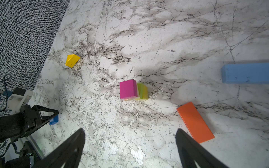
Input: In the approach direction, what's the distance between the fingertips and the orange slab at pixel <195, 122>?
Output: ~5.3 centimetres.
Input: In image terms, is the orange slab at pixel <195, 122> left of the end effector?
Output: No.
